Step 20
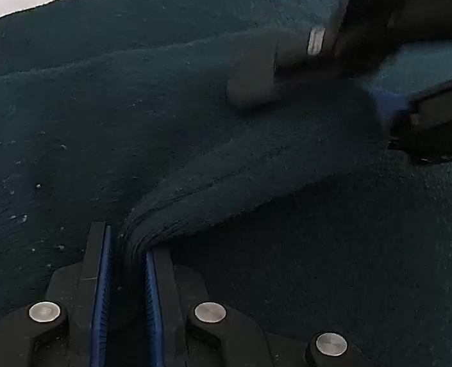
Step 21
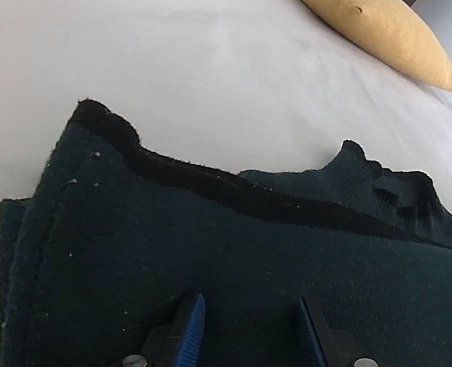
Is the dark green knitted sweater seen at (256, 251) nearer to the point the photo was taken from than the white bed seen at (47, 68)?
Yes.
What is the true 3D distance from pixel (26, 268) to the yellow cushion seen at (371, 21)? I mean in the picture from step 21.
65.8 cm.
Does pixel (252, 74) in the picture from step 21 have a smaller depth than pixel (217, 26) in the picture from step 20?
No.
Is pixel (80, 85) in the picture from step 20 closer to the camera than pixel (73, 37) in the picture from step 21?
Yes.
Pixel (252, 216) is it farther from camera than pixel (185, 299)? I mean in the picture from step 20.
Yes.
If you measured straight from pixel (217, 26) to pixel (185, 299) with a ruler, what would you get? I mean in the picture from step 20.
19.8 cm.
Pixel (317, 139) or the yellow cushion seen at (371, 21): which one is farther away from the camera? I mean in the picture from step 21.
The yellow cushion seen at (371, 21).
